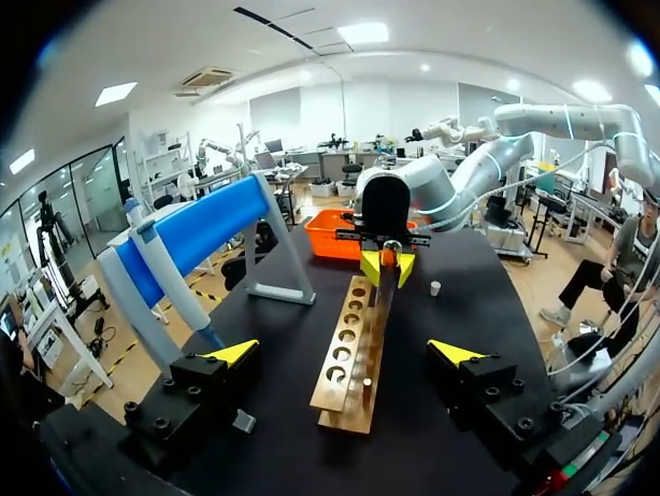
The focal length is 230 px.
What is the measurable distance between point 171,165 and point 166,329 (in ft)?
12.644

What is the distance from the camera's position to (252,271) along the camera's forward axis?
0.480m

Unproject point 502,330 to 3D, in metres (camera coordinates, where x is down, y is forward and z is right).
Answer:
(0.157, 0.328, 0.335)

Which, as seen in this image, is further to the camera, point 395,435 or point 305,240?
point 305,240

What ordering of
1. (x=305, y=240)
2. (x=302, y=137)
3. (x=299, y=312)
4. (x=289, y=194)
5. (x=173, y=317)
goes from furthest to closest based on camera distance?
(x=302, y=137)
(x=289, y=194)
(x=173, y=317)
(x=305, y=240)
(x=299, y=312)

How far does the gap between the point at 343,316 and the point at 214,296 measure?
1.778 m

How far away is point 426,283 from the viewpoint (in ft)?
1.605

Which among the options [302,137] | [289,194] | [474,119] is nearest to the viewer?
[289,194]

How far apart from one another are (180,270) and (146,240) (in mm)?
64

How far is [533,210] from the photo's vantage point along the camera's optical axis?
3.065 meters

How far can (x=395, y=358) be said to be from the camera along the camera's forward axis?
326mm

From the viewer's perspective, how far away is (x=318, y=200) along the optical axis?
3.752 m

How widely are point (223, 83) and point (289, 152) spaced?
7.925 feet

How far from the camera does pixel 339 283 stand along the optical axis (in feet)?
1.704

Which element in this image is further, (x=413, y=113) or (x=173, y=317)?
(x=413, y=113)

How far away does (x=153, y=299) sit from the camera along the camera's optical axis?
17.1cm

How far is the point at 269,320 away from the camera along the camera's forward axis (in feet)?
1.411

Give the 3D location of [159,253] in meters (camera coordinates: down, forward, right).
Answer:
(0.002, 0.164, -0.154)

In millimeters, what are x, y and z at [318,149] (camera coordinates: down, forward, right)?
(-2022, 4353, -245)

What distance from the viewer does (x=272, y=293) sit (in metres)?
0.485

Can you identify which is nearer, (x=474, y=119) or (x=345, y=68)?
(x=345, y=68)

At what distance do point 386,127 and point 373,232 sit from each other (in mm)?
5034

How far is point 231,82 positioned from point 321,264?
15.451 ft
